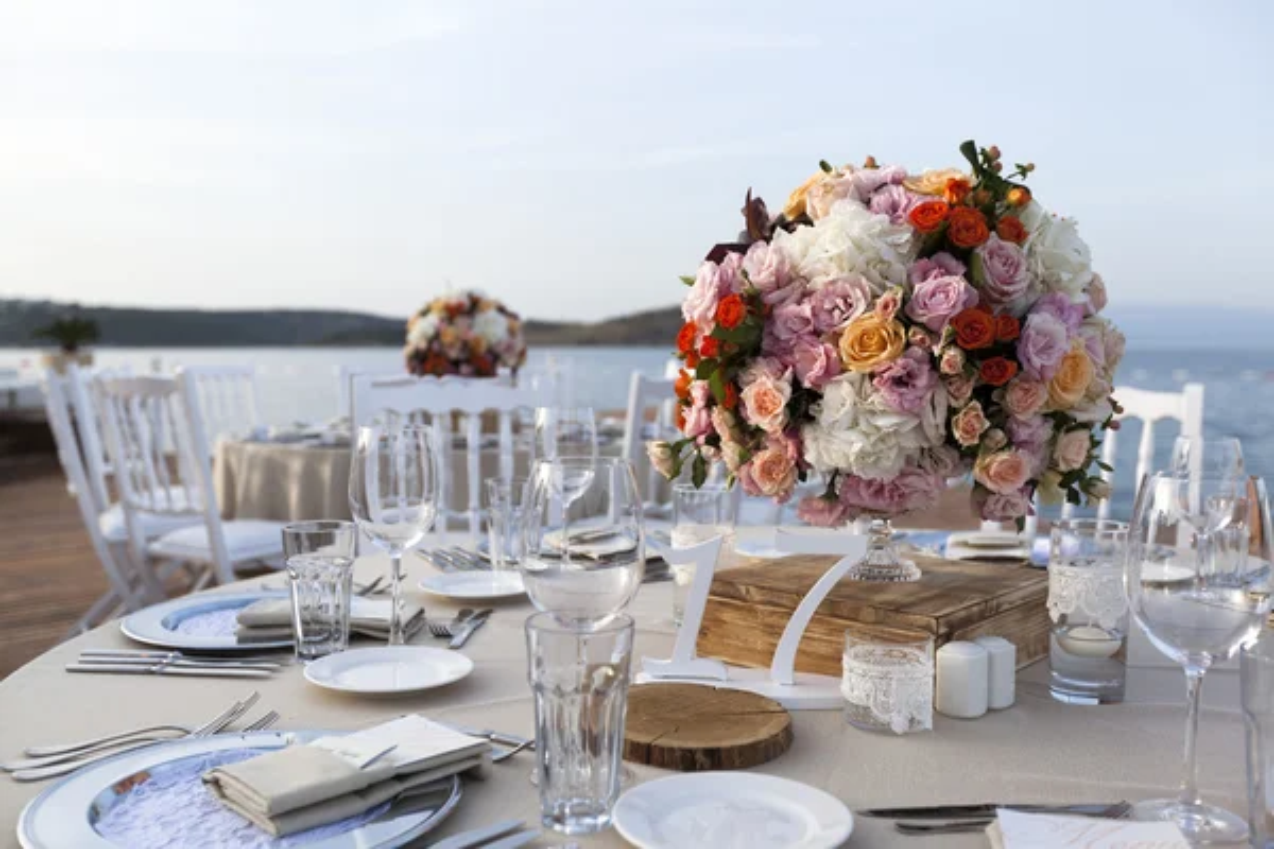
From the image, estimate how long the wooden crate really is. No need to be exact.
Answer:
0.3 m
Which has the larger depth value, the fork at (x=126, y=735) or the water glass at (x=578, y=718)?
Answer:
The fork
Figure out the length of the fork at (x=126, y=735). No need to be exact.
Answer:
0.2 m
